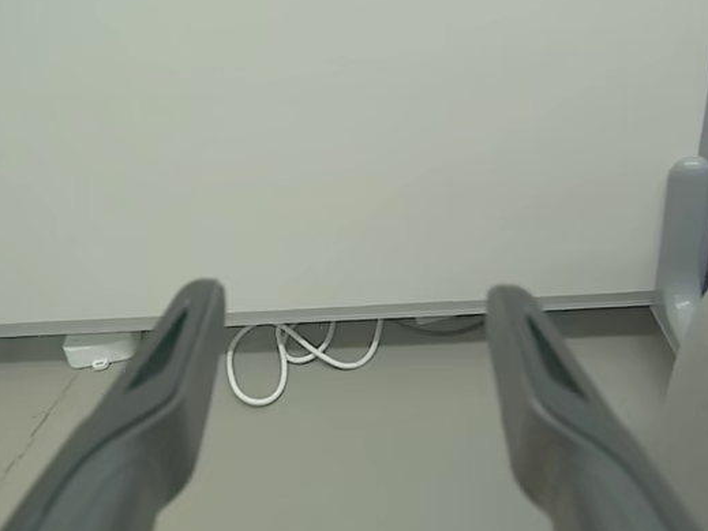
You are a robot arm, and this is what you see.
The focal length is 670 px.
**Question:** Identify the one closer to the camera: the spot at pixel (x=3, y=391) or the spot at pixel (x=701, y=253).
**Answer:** the spot at pixel (x=701, y=253)

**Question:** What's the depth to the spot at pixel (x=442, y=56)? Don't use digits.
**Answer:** sixty-two centimetres

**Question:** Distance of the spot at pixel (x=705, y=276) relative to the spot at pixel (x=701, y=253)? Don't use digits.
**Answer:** four centimetres

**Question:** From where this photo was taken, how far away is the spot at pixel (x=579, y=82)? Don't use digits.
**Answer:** sixty-three centimetres

